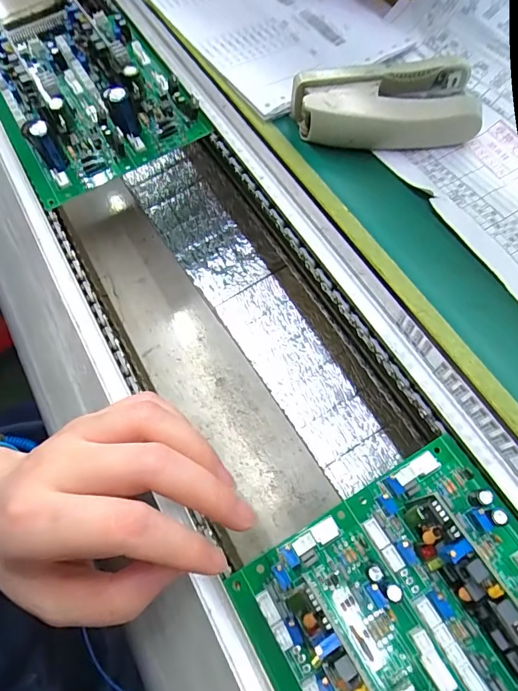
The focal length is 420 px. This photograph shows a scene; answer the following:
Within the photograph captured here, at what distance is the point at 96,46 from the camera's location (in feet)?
1.057

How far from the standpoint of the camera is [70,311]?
254mm

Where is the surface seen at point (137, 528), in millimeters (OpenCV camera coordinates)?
(-39, 59, 135)

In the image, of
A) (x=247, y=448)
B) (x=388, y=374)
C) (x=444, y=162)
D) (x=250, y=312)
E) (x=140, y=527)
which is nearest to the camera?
(x=140, y=527)

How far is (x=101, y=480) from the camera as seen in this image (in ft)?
0.476

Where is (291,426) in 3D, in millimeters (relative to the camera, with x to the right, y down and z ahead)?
(25, 63, 328)

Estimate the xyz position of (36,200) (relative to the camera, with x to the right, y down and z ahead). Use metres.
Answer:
(-0.160, -0.104, 0.301)

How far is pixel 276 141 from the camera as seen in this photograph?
287 millimetres

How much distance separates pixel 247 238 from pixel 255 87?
0.395 ft

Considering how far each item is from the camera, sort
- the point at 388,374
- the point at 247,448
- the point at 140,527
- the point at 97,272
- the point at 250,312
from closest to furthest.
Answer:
the point at 140,527 < the point at 388,374 < the point at 247,448 < the point at 250,312 < the point at 97,272

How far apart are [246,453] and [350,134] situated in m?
0.236

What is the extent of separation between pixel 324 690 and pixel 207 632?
2.19 inches

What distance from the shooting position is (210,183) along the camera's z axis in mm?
419

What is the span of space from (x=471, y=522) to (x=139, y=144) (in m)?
0.322

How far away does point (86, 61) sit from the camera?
1.147ft

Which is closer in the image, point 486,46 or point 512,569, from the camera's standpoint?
point 512,569

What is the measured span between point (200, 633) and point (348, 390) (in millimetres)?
198

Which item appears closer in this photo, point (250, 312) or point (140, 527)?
point (140, 527)

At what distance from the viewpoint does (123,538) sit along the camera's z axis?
13.4cm

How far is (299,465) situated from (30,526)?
8.33 inches

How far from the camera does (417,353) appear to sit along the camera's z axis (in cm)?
23.2

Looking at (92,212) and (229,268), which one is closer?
(229,268)

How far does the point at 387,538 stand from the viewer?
198 mm
